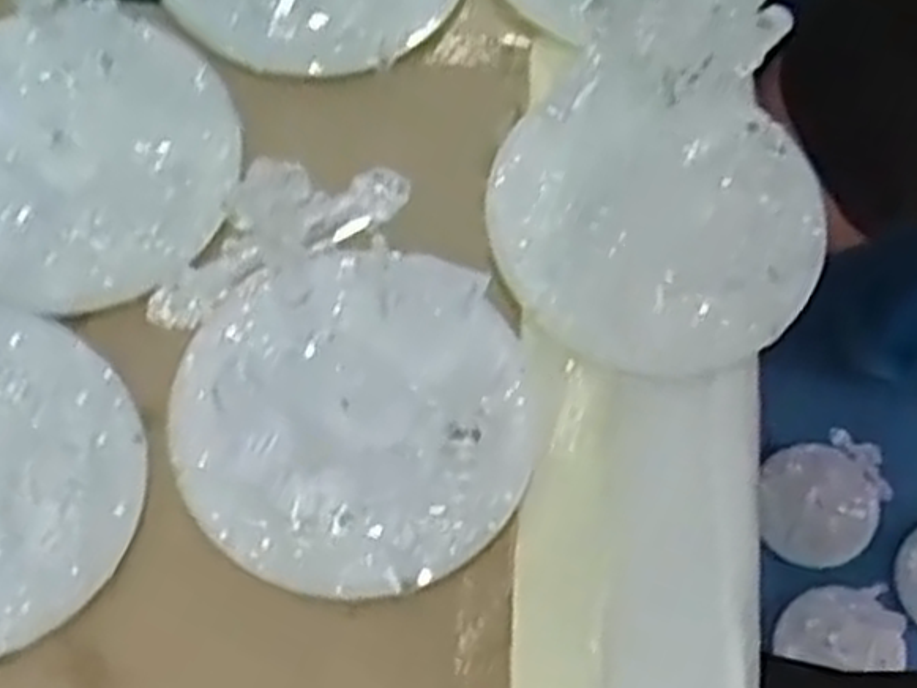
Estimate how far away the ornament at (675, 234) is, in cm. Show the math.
Opposite edges: (484, 215), (825, 215)
Physical size ~ 13.1 cm
Size in the image = 825 - 484 = 341 px
Focal length ~ 1170 px
Depth = focal length * physical size / size in the image = 1170 * 13.1 / 341 = 44.9 cm
